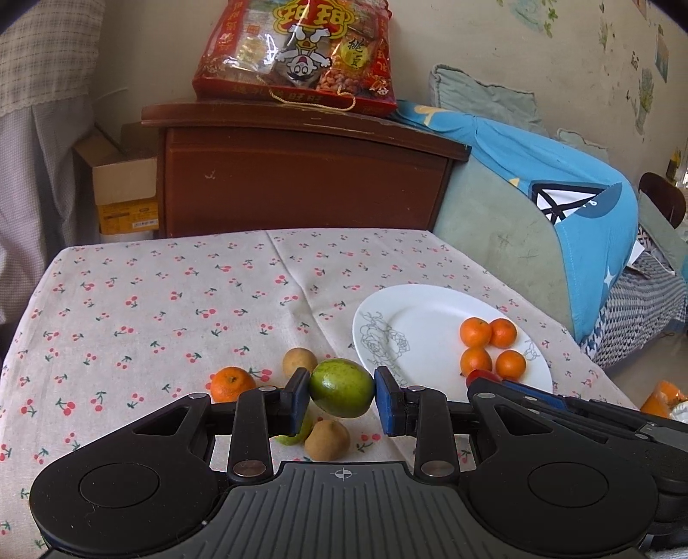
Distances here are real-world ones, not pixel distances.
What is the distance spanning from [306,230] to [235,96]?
0.33 m

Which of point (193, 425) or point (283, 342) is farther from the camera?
point (283, 342)

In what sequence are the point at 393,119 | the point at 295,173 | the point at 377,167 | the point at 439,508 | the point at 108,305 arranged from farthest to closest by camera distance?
the point at 393,119
the point at 377,167
the point at 295,173
the point at 108,305
the point at 439,508

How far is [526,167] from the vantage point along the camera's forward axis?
37.4cm

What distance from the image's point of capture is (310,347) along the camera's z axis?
10.40 inches

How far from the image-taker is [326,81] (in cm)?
50.8

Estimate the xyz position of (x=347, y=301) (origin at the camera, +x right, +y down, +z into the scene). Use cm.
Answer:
(0.3, 0.4, 32.8)

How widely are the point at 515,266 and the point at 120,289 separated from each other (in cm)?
49.7

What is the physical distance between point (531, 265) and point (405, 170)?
0.24 m

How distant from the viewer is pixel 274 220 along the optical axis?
441mm

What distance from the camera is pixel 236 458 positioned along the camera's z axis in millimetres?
63

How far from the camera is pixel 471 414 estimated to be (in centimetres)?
9.1

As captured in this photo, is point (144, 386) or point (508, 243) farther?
point (508, 243)

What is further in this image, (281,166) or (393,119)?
(393,119)

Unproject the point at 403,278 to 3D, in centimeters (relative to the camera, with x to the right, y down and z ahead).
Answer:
(7.1, -2.3, 38.9)

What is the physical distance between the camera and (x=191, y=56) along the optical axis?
0.53m

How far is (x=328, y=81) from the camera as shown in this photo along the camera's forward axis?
50.7cm

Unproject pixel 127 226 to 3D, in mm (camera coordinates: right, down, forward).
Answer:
(-395, -129, 477)

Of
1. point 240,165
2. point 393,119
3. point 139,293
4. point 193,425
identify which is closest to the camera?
point 193,425

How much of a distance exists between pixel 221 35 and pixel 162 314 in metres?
0.55

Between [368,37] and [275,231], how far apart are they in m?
0.44

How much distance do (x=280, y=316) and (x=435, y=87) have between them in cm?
68.5

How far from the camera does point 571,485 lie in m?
0.04
